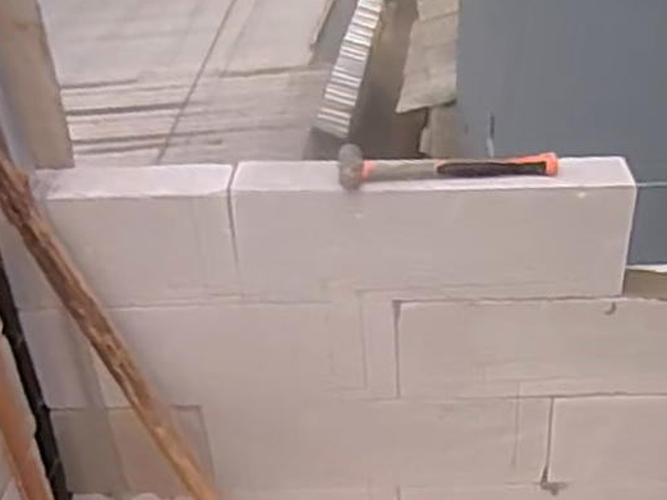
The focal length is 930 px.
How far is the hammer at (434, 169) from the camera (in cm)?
139.7
